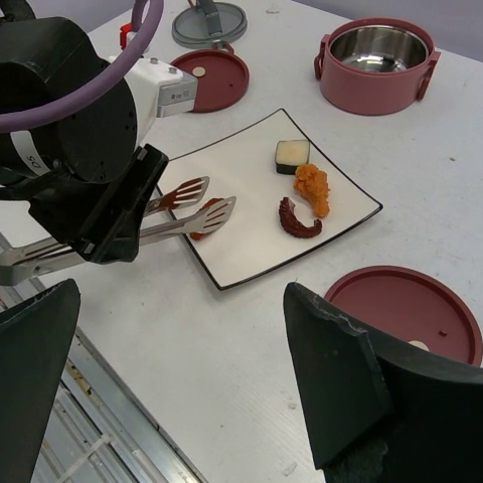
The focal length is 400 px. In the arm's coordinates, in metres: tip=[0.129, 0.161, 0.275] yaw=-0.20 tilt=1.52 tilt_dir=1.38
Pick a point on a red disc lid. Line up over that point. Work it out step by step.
Red disc lid: at (398, 301)
Where the gripper would land: (227, 432)
Offset right in the picture ≈ 0.183 m
Offset up in the picture ≈ 0.120 m
Picture right, in the arm's axes = (cos(yaw), sin(yaw)) = (cos(-0.20), sin(-0.20)) = (0.980, -0.199)
Picture up, in the arm's axes = (-sin(yaw), cos(yaw)) = (0.199, 0.980)
Move = offset right × picture right + offset up × picture up = 0.183 × (0.980, -0.199) + 0.120 × (0.199, 0.980) = (0.203, 0.081) m
Target = tip + move = (0.129, 0.161) + (0.203, 0.081) = (0.332, 0.242) m
Length of the move = √(0.203² + 0.081²) = 0.219 m
Lined up to begin with (within 0.02 m)? 0.219 ≥ 0.02, so no
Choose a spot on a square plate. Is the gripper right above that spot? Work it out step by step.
Square plate: at (251, 247)
Where the gripper would land: (227, 432)
Offset right in the picture ≈ 0.037 m
Offset up in the picture ≈ 0.195 m
Picture right, in the arm's axes = (cos(yaw), sin(yaw)) = (cos(-0.20), sin(-0.20)) = (0.980, -0.199)
Picture up, in the arm's axes = (-sin(yaw), cos(yaw)) = (0.199, 0.980)
Move = offset right × picture right + offset up × picture up = 0.037 × (0.980, -0.199) + 0.195 × (0.199, 0.980) = (0.075, 0.184) m
Target = tip + move = (0.129, 0.161) + (0.075, 0.184) = (0.204, 0.345) m
Length of the move = √(0.075² + 0.184²) = 0.199 m
Lined up (within 0.02 m)? 0.199 ≥ 0.02, so no
